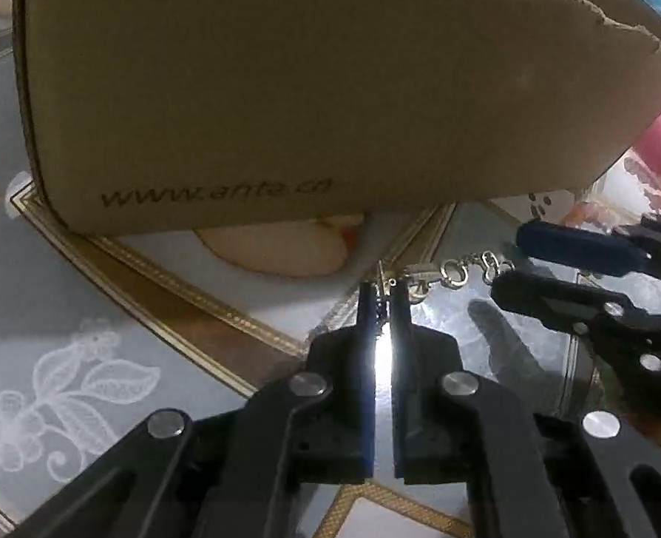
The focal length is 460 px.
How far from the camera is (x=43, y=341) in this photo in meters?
0.11

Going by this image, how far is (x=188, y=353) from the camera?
12.8 cm

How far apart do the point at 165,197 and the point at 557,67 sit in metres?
0.14

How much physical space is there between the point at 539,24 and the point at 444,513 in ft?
0.50

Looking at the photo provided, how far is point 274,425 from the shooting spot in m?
0.07

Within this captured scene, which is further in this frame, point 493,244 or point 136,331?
point 493,244

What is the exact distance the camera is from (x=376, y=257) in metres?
0.17

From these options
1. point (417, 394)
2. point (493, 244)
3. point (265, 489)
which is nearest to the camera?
point (265, 489)

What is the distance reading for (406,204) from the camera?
18.6 cm

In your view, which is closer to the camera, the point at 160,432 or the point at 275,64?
the point at 160,432

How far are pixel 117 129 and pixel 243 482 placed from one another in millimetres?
83

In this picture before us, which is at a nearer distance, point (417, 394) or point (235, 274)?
point (417, 394)

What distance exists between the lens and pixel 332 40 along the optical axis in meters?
0.10

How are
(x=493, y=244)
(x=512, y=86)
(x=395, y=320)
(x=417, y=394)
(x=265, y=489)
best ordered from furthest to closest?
1. (x=493, y=244)
2. (x=512, y=86)
3. (x=395, y=320)
4. (x=417, y=394)
5. (x=265, y=489)

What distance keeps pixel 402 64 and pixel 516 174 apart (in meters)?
0.11

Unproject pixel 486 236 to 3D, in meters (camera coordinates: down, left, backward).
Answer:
(-0.014, -0.071, -0.198)

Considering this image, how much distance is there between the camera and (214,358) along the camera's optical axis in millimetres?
130

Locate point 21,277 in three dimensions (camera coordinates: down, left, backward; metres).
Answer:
(0.007, 0.096, -0.118)

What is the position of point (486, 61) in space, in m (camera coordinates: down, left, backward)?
(-0.060, -0.045, -0.118)

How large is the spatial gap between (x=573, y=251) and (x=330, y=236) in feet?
0.35

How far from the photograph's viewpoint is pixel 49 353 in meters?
0.11

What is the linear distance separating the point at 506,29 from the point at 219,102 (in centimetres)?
8.1

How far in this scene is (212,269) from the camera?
0.478 ft
